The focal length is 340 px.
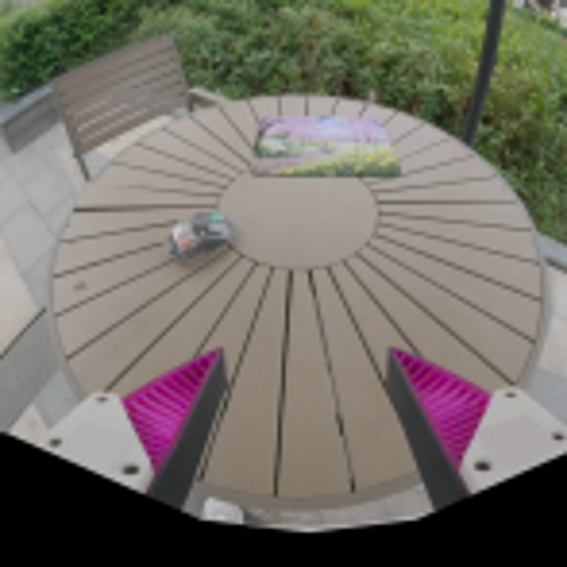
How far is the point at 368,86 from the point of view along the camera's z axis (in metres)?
1.702

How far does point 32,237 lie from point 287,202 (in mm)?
1840

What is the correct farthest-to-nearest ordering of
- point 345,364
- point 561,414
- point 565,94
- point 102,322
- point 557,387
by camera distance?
point 565,94 > point 557,387 > point 561,414 > point 102,322 > point 345,364

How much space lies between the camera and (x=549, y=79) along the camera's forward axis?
1.123 meters

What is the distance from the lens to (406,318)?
395mm

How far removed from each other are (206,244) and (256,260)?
0.073m

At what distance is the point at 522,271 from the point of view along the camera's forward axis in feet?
1.371

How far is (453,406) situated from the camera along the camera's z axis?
102 mm

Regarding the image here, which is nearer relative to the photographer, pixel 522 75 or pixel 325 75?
pixel 522 75

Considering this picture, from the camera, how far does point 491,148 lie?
1448 mm

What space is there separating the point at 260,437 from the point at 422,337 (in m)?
0.218

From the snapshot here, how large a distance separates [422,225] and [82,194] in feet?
1.999

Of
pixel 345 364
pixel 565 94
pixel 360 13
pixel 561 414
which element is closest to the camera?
pixel 345 364

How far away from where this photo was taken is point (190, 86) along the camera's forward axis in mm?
2300

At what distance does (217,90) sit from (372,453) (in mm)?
2626

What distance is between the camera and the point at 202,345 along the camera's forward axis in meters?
0.386

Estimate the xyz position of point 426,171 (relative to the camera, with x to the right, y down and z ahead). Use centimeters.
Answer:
(26.6, -20.2, 56.4)

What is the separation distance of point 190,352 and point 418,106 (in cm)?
175.4

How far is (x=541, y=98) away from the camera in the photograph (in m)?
1.163

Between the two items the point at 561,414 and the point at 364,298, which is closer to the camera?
the point at 364,298

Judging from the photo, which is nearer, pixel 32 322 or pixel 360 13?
pixel 32 322

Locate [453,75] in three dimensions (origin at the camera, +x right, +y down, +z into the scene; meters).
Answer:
(0.875, -1.047, 1.333)

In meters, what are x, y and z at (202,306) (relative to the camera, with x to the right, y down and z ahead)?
(-0.102, 0.031, 0.417)
